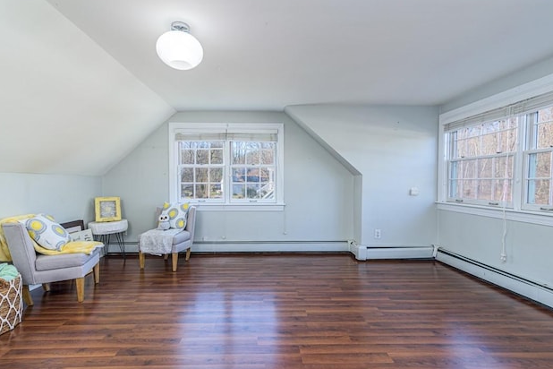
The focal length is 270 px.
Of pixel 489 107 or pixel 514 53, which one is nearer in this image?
pixel 514 53

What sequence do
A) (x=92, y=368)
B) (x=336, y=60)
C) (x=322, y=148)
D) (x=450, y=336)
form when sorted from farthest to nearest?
(x=322, y=148) > (x=336, y=60) > (x=450, y=336) > (x=92, y=368)

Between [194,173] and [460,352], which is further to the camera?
[194,173]

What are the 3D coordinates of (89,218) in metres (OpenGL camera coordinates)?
(-2.75, -0.50, -4.00)

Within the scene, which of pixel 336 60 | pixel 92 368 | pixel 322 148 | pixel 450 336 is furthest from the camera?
pixel 322 148

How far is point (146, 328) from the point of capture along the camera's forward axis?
7.27 ft

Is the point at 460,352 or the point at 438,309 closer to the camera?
the point at 460,352

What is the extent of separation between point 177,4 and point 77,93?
145 centimetres

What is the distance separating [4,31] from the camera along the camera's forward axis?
65.1 inches

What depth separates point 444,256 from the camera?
12.7ft

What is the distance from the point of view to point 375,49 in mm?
2274

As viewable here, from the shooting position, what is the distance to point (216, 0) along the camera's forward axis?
1.65 metres

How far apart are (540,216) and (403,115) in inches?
80.4

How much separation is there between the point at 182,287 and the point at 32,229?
4.93 feet

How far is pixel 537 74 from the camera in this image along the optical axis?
2591mm

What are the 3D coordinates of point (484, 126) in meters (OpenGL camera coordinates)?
(2.57, 0.71, -3.34)

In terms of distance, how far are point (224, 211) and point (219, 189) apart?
38 centimetres

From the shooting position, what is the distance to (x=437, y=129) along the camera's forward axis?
4015 mm

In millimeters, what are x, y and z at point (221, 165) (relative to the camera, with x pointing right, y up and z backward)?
(-894, 314, -4420)

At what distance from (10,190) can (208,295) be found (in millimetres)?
2219

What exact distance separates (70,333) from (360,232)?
3.51 m

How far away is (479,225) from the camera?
330cm

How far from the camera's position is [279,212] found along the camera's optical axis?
439cm
